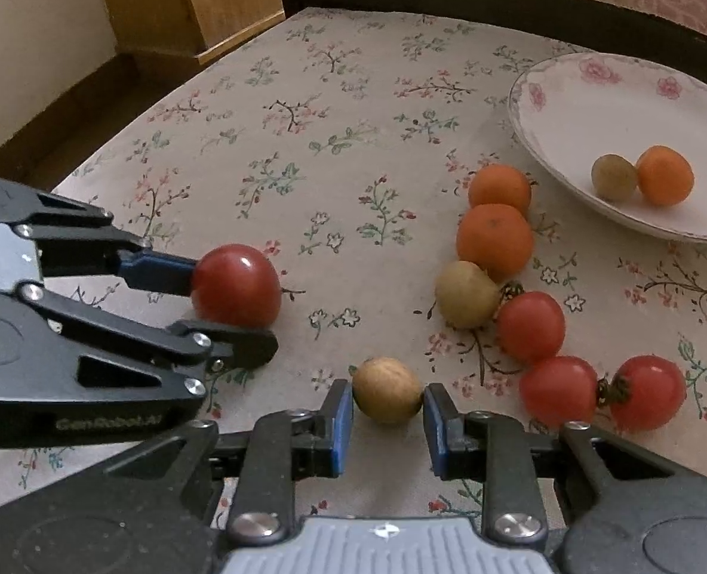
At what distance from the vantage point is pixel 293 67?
36.2 centimetres

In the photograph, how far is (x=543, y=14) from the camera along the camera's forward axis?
0.32m

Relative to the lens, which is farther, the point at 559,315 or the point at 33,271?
the point at 559,315

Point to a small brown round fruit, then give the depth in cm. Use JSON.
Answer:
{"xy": [387, 389], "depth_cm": 14.5}

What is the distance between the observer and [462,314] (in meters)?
0.18

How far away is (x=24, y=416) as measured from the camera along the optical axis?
0.08 m

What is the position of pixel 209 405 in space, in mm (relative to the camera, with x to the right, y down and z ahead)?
(-66, 54, 191)

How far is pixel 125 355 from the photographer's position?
129 mm

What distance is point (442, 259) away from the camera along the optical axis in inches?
8.51

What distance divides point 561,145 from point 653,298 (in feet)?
0.36

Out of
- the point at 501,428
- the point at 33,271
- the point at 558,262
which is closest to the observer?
the point at 501,428

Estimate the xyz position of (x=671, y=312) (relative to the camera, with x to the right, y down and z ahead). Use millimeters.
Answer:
(150, 12, 172)

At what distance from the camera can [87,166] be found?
1.068ft

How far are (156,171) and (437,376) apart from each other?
0.25m

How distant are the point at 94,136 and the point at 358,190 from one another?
1.02m

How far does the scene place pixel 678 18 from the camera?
0.773 feet

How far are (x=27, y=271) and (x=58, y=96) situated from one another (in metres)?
1.15

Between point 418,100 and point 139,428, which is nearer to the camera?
point 139,428
